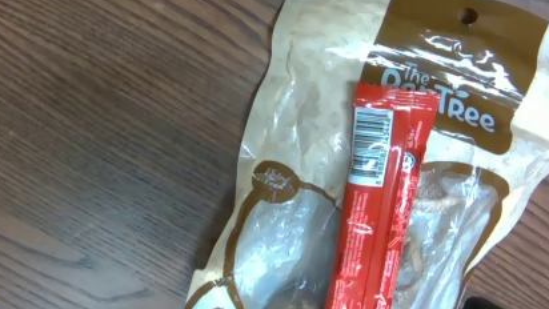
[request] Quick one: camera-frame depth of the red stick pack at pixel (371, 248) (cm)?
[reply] 19.5 cm
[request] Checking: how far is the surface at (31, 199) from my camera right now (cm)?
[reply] 22.0 cm
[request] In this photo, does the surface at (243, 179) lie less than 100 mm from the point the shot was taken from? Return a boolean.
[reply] false
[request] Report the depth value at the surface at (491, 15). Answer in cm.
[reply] 20.2 cm
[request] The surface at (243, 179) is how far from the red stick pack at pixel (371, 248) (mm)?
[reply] 69 mm
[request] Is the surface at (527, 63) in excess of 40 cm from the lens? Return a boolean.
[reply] false
